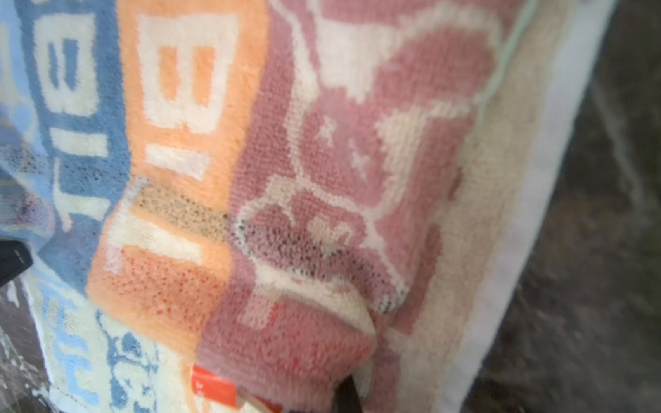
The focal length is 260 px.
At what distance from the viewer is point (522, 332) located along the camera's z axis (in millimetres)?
73

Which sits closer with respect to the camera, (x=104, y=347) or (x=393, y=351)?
(x=393, y=351)

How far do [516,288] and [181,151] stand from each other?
108mm

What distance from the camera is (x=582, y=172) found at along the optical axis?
0.203ft

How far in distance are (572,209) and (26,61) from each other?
19.6 cm

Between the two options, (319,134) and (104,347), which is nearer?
(319,134)

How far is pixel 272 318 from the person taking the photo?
0.077 metres

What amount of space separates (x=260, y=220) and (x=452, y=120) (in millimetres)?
57

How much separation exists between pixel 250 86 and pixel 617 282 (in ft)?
0.339

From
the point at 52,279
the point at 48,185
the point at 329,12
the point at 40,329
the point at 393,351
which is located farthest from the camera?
the point at 40,329

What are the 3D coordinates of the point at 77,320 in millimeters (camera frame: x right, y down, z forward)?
(-150, 63, 148)

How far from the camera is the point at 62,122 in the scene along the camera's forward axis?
0.346ft

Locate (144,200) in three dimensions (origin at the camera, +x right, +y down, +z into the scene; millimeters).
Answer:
(-68, -2, 94)

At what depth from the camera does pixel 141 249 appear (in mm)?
95

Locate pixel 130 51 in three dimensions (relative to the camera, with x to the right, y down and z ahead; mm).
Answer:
(-66, -48, 86)

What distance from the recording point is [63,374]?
16.8cm

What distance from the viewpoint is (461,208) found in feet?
0.229

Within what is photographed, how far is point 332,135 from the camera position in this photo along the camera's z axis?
6.9 cm

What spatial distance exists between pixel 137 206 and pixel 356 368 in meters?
0.094

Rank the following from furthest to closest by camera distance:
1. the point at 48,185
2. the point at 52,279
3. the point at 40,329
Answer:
the point at 40,329 → the point at 52,279 → the point at 48,185

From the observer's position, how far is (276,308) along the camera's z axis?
78 millimetres

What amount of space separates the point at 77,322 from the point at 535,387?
0.730 ft

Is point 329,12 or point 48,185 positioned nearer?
point 329,12
